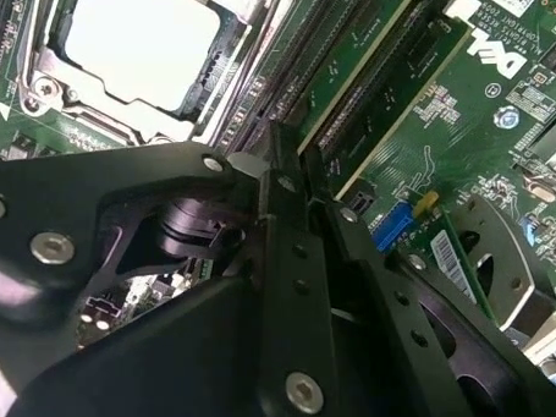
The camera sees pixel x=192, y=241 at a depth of 0.113 m.
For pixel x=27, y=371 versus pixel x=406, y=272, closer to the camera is pixel x=27, y=371.
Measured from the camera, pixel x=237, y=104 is 0.168 m away.
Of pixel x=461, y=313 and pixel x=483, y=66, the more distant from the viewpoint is pixel x=483, y=66.
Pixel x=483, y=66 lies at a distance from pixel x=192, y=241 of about 0.113 m.
